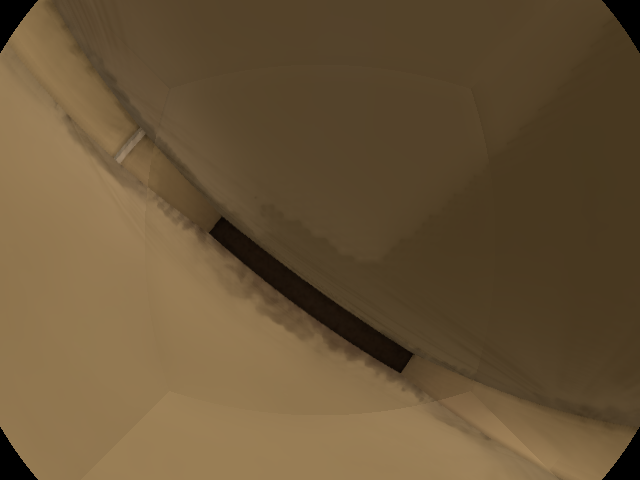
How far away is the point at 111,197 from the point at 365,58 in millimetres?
420

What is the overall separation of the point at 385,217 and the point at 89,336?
0.187m

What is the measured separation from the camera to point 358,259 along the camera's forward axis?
0.842ft

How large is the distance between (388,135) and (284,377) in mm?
243

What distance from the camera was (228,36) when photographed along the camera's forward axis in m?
0.071

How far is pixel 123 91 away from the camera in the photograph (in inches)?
11.41

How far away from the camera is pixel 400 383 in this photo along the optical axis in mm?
738

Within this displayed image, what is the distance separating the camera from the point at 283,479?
0.216ft

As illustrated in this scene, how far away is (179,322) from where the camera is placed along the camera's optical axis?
0.525ft

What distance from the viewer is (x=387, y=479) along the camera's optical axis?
9.5 cm

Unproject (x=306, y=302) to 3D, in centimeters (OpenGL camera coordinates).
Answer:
(-8.4, -39.1, -135.9)

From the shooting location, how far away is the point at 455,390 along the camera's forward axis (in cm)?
68.9

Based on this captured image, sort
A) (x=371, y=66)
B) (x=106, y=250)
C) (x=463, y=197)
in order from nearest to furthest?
(x=371, y=66) → (x=463, y=197) → (x=106, y=250)

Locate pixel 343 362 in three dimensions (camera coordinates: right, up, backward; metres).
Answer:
(0.061, -0.318, -0.517)

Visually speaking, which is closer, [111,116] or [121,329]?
[121,329]

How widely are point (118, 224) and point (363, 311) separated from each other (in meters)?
0.745

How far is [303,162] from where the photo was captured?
0.145 m

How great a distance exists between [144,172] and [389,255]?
1046 millimetres

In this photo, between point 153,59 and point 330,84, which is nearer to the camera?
point 330,84

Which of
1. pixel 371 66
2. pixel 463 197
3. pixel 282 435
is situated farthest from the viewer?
pixel 282 435

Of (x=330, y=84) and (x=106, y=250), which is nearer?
(x=330, y=84)

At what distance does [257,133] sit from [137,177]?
3.149ft

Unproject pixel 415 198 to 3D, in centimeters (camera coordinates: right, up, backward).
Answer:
(4.8, 2.1, -10.3)
